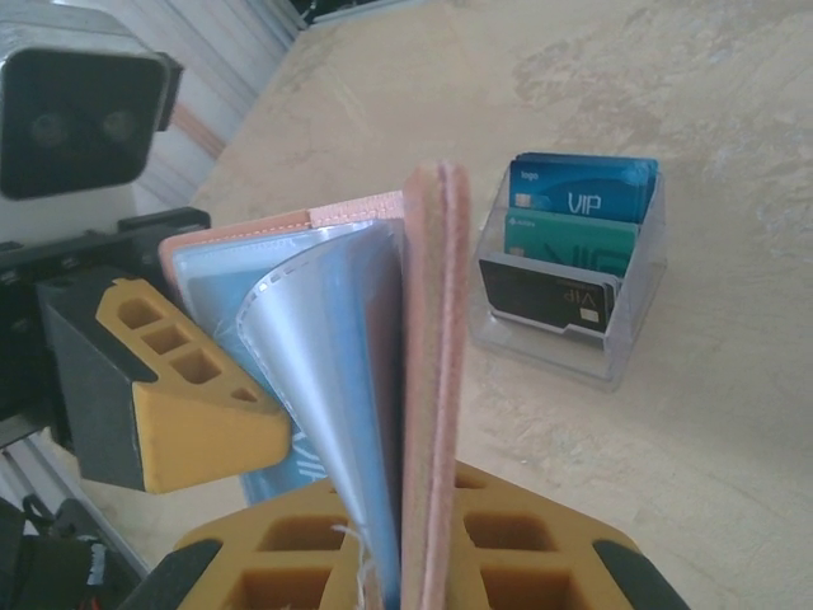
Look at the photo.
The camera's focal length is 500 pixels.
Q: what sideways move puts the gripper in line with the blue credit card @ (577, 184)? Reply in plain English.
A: That's 4.1 inches right.
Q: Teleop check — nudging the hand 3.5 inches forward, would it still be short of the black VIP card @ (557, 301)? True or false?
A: true
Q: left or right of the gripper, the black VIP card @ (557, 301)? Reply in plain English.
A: Right for the black VIP card @ (557, 301).
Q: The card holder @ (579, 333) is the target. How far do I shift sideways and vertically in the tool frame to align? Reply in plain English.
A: In the gripper frame, pointing the fingers straight at the card holder @ (579, 333) calls for a shift of 4.1 inches right and 3.2 inches down.
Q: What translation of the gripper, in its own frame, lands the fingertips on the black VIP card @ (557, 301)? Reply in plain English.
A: Shift 3.6 inches right, 2.6 inches down and 8.2 inches forward.
